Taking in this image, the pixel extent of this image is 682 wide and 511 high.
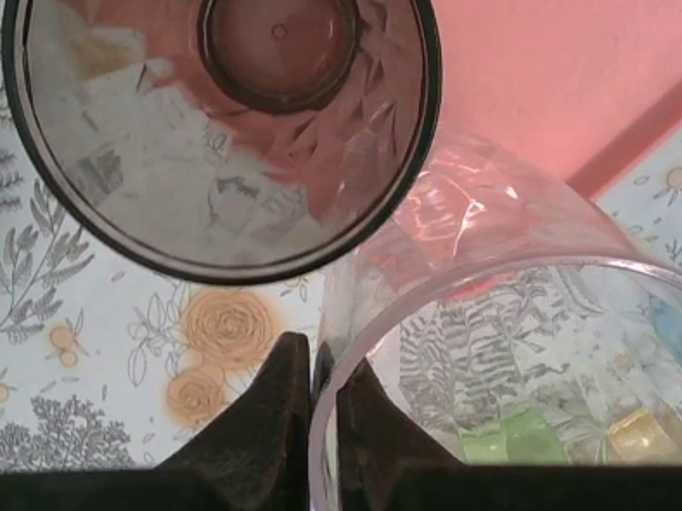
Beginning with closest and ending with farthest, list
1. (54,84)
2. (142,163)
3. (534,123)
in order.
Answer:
(54,84)
(142,163)
(534,123)

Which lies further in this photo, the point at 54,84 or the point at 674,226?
the point at 674,226

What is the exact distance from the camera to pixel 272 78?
0.25 meters

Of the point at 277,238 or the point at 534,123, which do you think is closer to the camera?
the point at 277,238

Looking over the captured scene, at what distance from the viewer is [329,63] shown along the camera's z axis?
0.25 metres

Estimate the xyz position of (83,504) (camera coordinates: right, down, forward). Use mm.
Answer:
(-13, 12, 33)

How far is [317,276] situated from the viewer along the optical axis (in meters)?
0.30

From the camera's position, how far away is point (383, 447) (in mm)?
86

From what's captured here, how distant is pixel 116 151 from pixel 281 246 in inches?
1.79

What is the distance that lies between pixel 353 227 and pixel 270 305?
6.73 inches

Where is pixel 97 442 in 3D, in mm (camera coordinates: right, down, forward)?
(-120, 93, 329)

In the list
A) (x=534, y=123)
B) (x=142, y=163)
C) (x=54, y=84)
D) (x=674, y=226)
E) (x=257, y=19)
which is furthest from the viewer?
(x=674, y=226)

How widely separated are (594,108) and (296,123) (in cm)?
11.7

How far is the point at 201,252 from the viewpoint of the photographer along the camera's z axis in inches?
5.76

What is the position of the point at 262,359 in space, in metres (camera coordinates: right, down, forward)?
(-0.037, 0.048, 0.313)

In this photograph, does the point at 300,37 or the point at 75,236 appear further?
the point at 75,236

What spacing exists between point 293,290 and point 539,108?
127 mm

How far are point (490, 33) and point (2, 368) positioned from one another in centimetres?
26.1

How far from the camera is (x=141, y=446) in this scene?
0.33 meters

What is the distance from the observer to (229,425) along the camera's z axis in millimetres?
94

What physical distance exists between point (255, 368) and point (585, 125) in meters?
0.18

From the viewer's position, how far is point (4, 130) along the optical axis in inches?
10.65

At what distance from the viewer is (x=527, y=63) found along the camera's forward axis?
0.26 metres
